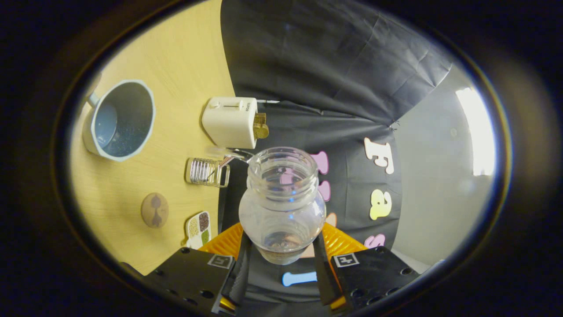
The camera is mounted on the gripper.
- depth to the point at <362, 214>: 78.0 cm
- depth to the point at <372, 95>: 78.5 cm
- depth to the point at <175, 225>: 24.3 cm
- depth to the point at <350, 146>: 93.0 cm
- depth to the point at <345, 196>: 80.6 cm
